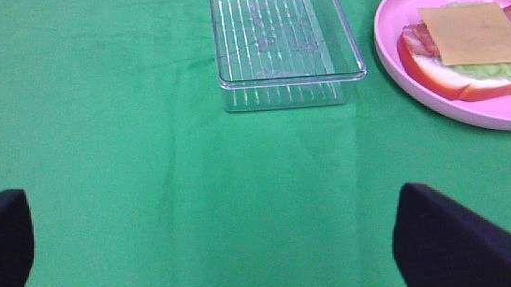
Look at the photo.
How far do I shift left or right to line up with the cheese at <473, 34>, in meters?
right by 0.268 meters
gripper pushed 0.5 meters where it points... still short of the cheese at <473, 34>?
no
